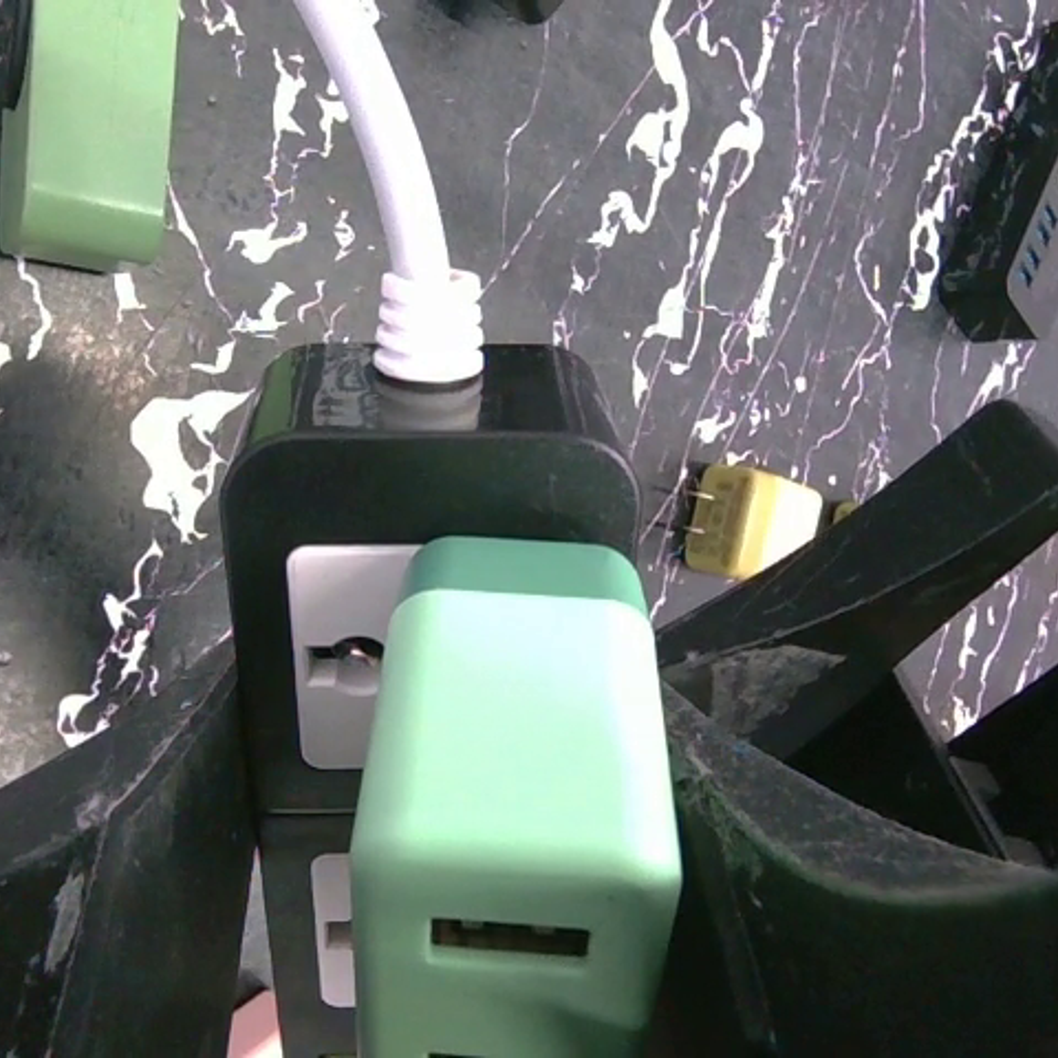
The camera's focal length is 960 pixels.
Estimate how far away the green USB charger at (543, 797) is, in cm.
8.3
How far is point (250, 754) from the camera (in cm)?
12.0
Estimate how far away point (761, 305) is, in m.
0.373
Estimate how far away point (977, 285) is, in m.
0.421
